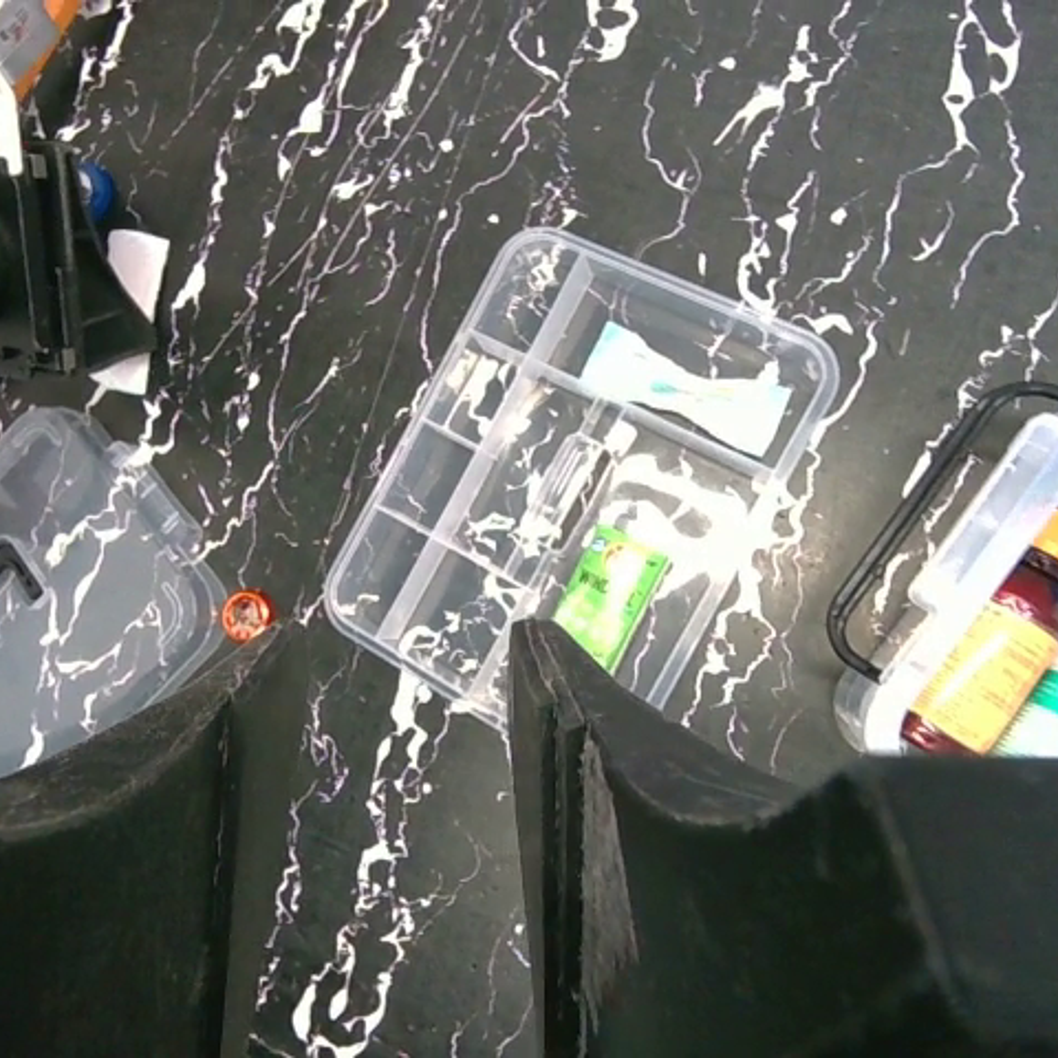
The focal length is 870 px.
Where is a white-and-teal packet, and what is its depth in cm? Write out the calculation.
Position in the image: (684, 386)
Endpoints: (594, 348), (780, 424)
Span in pixels = √((780 − 594)² + (424 − 348)²) = 201 px
Physical span ≈ 8.7 cm
Depth = focal length × physical span ÷ span in pixels = 870 × 8.7 ÷ 201 = 37.7 cm
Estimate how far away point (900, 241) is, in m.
0.363
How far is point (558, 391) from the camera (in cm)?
40.0
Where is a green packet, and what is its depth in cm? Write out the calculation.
Position in the image: (611, 591)
Endpoints: (570, 577), (643, 615)
Span in pixels = √((643 − 570)² + (615 − 577)²) = 82 px
Physical span ≈ 3.4 cm
Depth = focal length × physical span ÷ span in pixels = 870 × 3.4 ÷ 82 = 36.1 cm
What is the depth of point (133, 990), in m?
0.067
